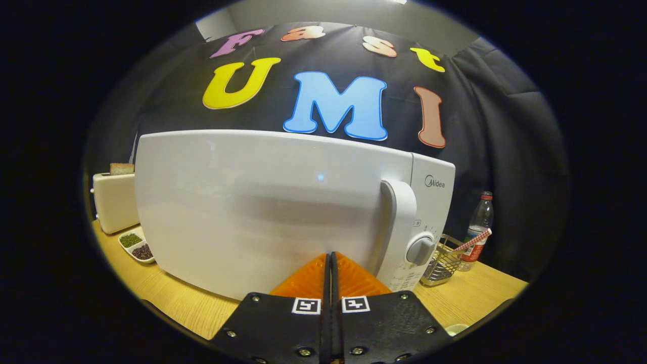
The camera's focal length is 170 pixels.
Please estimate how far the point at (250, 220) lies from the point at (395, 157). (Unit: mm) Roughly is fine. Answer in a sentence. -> The Euclidean distance from the point at (250, 220) to the point at (395, 157) measures 137 millimeters.
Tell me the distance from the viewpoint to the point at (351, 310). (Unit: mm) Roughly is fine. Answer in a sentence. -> The estimated depth of the point at (351, 310) from the camera is 56 millimeters.
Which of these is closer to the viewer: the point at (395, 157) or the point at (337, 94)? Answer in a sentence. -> Looking at the point at (395, 157) and the point at (337, 94), the camera sits closer to the point at (395, 157).
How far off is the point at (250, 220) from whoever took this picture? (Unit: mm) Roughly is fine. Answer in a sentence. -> Measured from the camera, the point at (250, 220) is 123 millimeters away.
